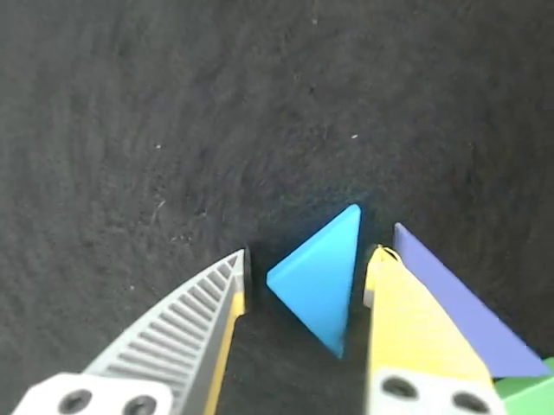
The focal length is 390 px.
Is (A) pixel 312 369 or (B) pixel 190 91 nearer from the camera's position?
(B) pixel 190 91

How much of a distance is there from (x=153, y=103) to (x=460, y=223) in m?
0.09

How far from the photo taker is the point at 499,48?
3.78 inches

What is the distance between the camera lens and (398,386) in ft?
0.24

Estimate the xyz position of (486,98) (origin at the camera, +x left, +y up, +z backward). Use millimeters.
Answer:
(-55, 26, -99)

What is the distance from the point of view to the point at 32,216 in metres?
0.11

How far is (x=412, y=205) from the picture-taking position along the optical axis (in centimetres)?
10.5

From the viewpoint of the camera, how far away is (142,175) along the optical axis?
10.5 cm

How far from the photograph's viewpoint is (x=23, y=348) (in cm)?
11.9

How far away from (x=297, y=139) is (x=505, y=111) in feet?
0.17

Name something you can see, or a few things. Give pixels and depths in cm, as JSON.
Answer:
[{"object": "purple triangle", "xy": [459, 314], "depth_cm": 10.3}, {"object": "green square", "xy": [530, 397], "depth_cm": 11.5}, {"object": "blue triangle", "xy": [320, 277], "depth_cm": 10.8}]

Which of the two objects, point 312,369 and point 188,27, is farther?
point 312,369

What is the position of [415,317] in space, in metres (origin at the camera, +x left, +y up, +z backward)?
(-0.036, -0.028, -0.095)

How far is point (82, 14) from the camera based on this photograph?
95 mm

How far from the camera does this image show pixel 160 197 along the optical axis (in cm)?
10.6
